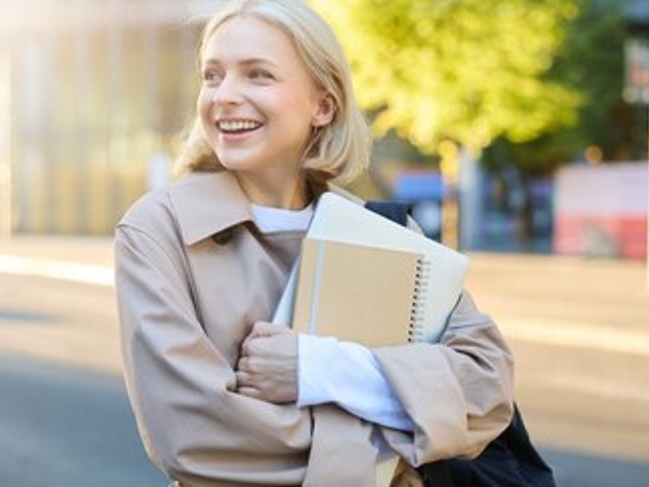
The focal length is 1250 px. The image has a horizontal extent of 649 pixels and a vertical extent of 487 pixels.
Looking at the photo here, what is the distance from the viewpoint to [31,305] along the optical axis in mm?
16997

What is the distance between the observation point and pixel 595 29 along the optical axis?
32806 mm

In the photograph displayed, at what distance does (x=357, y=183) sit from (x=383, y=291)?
0.50 m

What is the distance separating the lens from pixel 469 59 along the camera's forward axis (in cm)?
2314

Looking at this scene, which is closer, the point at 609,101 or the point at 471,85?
the point at 471,85

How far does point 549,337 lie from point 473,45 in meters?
11.5

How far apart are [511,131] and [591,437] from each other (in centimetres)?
1782

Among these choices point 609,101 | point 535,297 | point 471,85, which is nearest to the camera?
point 535,297

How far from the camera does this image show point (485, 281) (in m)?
20.5

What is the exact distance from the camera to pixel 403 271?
6.59 ft

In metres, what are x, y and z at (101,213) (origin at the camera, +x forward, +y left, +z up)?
(44.09, 7.86, 1.06)

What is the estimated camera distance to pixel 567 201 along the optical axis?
2880cm

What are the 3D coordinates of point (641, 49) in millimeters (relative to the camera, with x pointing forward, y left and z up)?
(20940, -5344, 3270)

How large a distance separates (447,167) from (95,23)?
81.1ft

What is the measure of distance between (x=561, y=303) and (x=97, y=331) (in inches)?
237

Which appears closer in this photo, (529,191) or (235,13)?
(235,13)

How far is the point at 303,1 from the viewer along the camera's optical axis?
2.19 meters

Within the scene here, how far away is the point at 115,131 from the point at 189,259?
44577mm

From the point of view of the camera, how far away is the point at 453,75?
23186mm

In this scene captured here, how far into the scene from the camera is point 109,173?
4371cm

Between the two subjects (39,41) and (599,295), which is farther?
(39,41)

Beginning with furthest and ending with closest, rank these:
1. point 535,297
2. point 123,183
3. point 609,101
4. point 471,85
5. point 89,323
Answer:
point 123,183
point 609,101
point 471,85
point 535,297
point 89,323

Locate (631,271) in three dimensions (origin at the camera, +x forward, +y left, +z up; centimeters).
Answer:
(2294, -567, -52)
